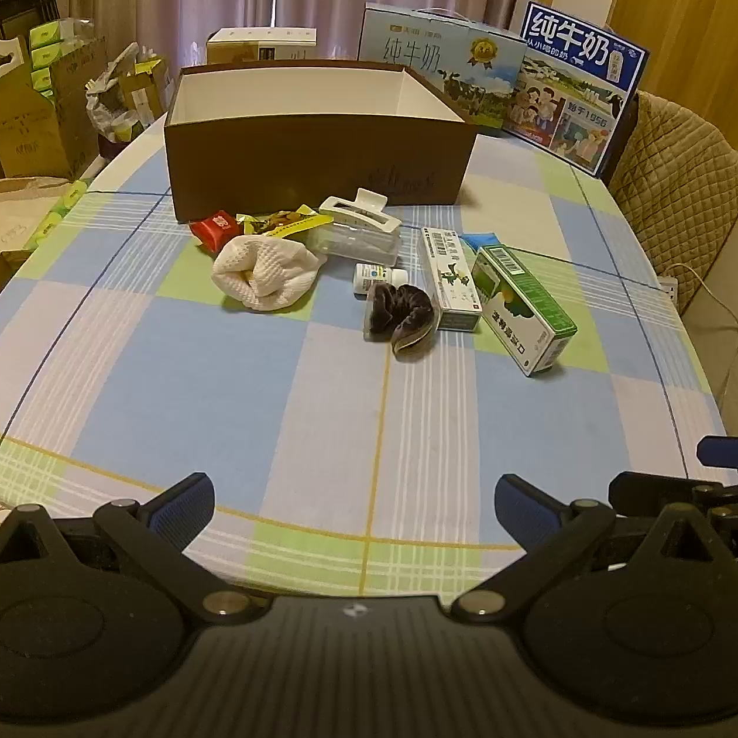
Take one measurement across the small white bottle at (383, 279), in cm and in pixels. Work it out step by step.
Physical size ≈ 4.8 cm
Edge pixels: (353, 279), (408, 279)
Apparent size = 408 − 353 = 55 px
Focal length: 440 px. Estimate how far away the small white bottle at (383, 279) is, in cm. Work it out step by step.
Distance = focal length × physical size / apparent size = 440 × 4.8 / 55 = 38.4 cm
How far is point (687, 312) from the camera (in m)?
0.93
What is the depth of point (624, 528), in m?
0.08
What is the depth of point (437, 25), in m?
0.53
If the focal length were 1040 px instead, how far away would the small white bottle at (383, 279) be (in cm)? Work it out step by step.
Distance = focal length × physical size / apparent size = 1040 × 4.8 / 55 = 90.8 cm
